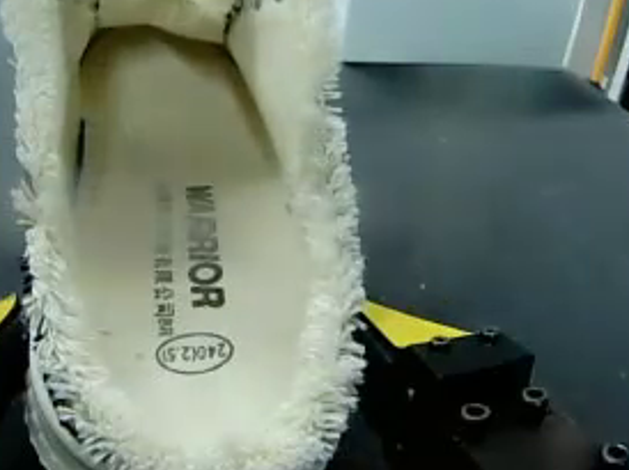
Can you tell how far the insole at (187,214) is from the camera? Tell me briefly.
13.8 centimeters from the camera.
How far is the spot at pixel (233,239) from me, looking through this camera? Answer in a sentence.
The camera is 13.5 centimeters from the spot at pixel (233,239).
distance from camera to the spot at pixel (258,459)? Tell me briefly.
Somewhere near 7.6 centimeters.
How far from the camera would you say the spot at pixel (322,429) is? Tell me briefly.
Somewhere near 8.2 centimeters.
